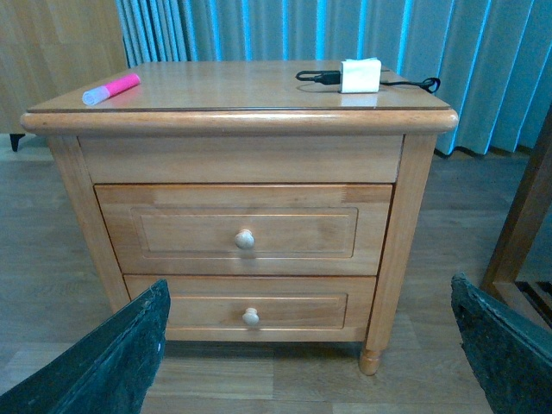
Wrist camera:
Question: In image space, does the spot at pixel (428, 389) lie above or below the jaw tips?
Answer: below

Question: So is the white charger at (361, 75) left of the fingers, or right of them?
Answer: right

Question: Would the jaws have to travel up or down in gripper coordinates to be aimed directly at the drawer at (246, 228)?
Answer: down

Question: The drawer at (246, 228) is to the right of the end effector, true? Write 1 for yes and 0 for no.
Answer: 0

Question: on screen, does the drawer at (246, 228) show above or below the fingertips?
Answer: above

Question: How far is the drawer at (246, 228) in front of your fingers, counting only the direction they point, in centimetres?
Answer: about 30.3 cm

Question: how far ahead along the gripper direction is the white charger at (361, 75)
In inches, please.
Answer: about 14.6 in

